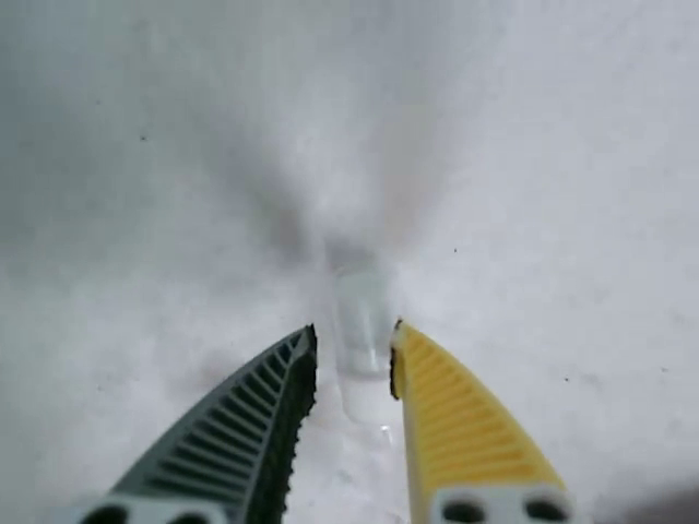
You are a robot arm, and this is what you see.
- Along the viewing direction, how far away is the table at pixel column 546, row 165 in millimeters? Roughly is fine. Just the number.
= 124
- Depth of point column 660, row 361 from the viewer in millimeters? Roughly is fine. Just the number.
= 153
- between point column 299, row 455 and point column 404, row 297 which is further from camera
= point column 299, row 455
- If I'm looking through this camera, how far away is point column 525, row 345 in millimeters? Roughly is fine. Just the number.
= 150
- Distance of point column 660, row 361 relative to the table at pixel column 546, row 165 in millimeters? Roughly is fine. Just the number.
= 78
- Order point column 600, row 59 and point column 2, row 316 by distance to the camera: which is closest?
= point column 600, row 59
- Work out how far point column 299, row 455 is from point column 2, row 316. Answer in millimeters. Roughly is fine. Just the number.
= 102
